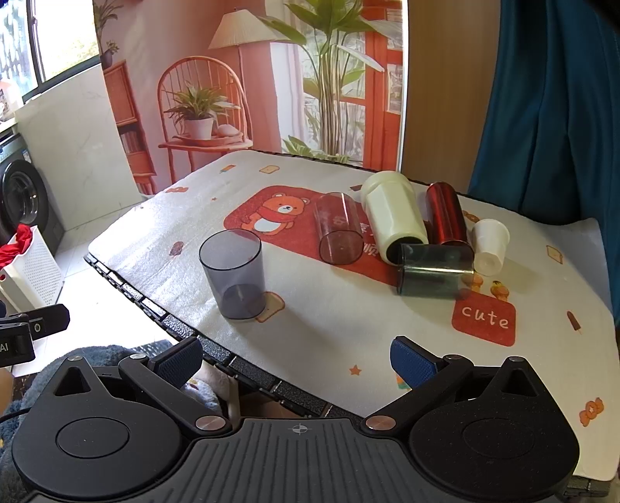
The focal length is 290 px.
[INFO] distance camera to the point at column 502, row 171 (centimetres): 45.7
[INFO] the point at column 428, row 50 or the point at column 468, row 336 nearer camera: point at column 468, row 336
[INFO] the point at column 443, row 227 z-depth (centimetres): 37.5
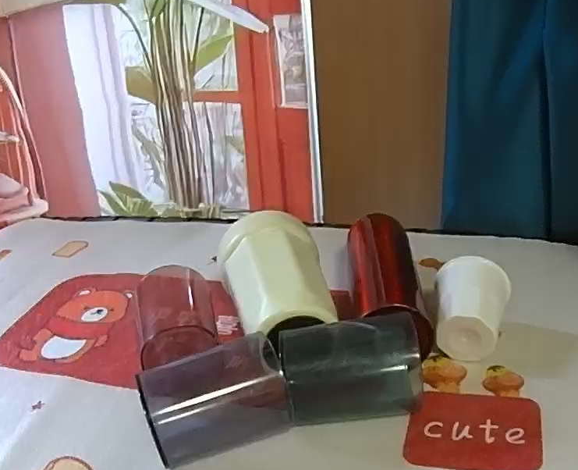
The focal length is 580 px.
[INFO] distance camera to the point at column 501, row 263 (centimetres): 57.4
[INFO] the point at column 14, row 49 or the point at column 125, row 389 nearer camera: point at column 125, row 389
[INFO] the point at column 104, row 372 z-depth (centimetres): 45.8
